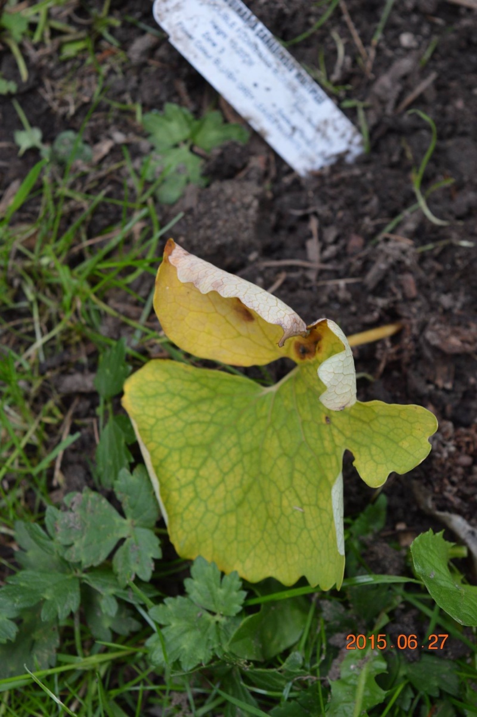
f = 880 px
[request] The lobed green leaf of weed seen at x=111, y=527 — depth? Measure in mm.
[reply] 290
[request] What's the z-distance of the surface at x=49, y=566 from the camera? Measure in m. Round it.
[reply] 0.29
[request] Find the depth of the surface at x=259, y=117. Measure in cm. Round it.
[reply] 34
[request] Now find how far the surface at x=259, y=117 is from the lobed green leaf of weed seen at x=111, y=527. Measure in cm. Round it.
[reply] 17
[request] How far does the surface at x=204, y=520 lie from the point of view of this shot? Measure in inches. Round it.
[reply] 11
